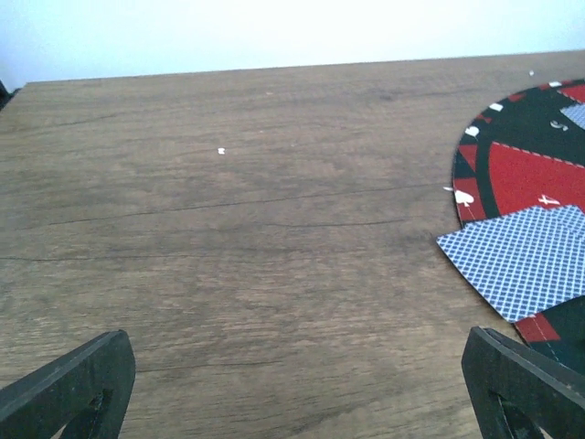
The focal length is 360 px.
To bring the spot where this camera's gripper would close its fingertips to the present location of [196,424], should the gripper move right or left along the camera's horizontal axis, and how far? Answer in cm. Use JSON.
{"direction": "left", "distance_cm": 4.3}

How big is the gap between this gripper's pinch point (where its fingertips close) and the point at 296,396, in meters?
0.077

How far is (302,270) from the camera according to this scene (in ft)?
0.683

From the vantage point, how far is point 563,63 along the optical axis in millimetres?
416

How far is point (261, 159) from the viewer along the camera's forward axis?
0.935ft

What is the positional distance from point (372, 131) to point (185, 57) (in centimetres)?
24.4

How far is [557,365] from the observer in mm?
71

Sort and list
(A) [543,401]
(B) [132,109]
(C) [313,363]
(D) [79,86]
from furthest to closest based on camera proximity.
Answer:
(D) [79,86]
(B) [132,109]
(C) [313,363]
(A) [543,401]

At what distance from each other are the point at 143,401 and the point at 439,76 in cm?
40.6

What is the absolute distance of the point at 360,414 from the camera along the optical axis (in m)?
0.153

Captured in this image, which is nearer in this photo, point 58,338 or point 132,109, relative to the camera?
point 58,338

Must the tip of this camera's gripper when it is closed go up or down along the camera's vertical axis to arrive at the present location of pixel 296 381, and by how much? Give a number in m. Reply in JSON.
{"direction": "down", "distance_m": 0.038}

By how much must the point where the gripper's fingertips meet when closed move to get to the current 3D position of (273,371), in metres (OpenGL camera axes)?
(-0.011, -0.035, -0.072)

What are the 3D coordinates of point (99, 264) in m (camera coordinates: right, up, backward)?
(-0.117, -0.025, -0.212)

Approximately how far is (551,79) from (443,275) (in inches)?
12.79

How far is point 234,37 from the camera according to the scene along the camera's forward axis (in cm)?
40.2

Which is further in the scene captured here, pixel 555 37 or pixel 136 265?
pixel 555 37

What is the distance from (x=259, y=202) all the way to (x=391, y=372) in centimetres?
13.7

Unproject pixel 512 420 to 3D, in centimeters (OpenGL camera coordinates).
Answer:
(4.9, -4.5, -8.0)

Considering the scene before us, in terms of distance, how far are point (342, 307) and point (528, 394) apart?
0.123 metres

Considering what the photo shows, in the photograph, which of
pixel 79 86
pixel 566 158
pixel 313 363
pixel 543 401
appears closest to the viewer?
pixel 543 401

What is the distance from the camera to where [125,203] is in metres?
0.250

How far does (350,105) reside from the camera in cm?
34.7

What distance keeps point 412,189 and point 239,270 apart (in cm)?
13.7

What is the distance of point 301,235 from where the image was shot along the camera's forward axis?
0.228 m

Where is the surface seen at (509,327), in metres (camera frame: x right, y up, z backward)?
(0.109, -0.054, -0.181)

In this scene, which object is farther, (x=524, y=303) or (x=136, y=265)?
(x=136, y=265)
